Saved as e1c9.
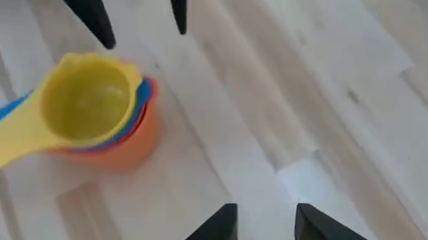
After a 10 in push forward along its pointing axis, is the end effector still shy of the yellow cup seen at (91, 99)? no
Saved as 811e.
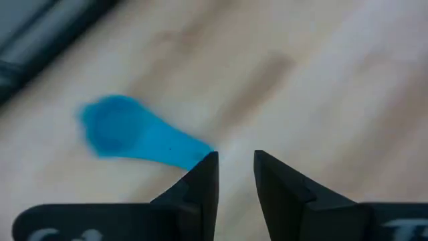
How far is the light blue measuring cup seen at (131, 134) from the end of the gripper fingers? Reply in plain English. 5 in in a straight line.
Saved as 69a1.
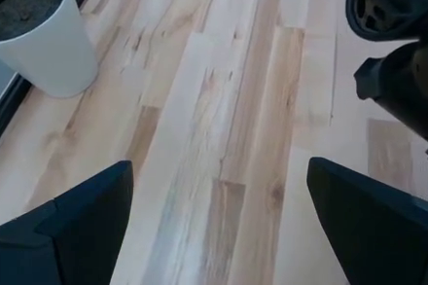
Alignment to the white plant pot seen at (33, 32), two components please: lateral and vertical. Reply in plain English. Needs 8 in left and 1 in up to point at the white plant pot seen at (33, 32).
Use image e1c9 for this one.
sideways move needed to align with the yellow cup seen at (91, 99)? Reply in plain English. 5 in left.
